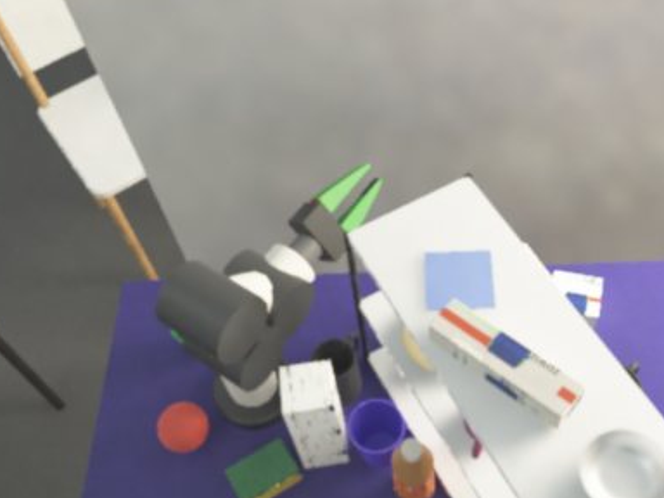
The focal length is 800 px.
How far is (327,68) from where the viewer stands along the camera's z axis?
1.42m

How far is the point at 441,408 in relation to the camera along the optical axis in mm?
1077

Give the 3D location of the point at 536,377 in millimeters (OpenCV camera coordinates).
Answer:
(223, 140, 862)

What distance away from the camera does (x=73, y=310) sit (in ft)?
8.12

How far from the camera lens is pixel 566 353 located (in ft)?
3.00

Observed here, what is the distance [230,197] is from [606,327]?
824 millimetres

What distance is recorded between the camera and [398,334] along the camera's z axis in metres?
1.15

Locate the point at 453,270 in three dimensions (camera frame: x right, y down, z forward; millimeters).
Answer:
(152, 27, 993)

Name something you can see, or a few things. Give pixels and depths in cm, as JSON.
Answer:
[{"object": "sponge", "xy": [263, 474], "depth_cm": 120.8}, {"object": "cup", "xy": [376, 431], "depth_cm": 125.9}, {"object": "tile", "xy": [459, 279], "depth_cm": 98.5}, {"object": "box", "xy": [313, 414], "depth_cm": 108.2}]

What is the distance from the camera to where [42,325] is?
245.5 cm

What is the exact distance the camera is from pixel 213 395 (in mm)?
1303

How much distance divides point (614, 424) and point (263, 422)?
0.59 meters

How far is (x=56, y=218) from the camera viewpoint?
2689 mm
